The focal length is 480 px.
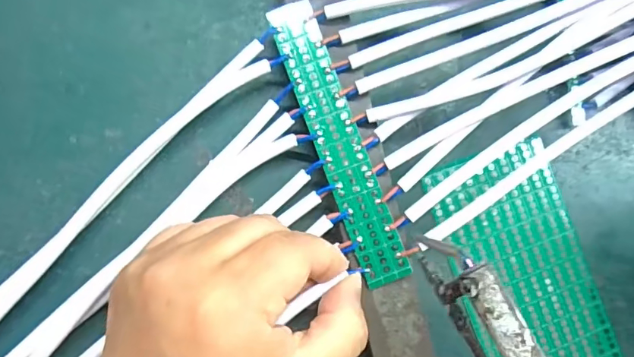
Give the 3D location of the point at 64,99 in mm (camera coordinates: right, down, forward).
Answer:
(-117, -36, 227)

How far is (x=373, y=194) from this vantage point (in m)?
0.214

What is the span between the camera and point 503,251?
0.236m

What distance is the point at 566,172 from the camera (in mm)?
246

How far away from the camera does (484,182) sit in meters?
0.212

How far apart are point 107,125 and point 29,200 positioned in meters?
0.047

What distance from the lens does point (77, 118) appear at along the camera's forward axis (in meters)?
0.226

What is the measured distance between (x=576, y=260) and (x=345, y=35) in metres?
0.164

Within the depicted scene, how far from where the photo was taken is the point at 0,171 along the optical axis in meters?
0.222

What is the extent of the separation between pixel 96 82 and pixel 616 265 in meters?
0.276

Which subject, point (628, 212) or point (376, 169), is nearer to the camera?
point (376, 169)

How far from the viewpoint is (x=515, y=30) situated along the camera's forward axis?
0.719 feet

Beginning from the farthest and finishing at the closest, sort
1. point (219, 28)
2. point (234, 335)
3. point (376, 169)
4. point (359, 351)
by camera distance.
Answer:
1. point (219, 28)
2. point (376, 169)
3. point (359, 351)
4. point (234, 335)

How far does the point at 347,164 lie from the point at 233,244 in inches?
2.75

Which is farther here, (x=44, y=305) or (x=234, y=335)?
(x=44, y=305)

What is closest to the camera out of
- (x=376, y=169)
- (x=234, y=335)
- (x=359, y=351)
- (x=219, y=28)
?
(x=234, y=335)

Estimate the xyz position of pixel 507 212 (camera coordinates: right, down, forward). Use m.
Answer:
(0.097, 0.017, 0.239)

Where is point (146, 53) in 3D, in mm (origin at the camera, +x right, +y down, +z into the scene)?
(-81, -59, 232)

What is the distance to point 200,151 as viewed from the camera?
22.9 centimetres

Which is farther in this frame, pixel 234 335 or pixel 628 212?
pixel 628 212

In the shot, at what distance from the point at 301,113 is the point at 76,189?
0.352ft

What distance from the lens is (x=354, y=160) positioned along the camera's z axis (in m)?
0.216

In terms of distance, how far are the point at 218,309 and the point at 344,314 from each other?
58 millimetres
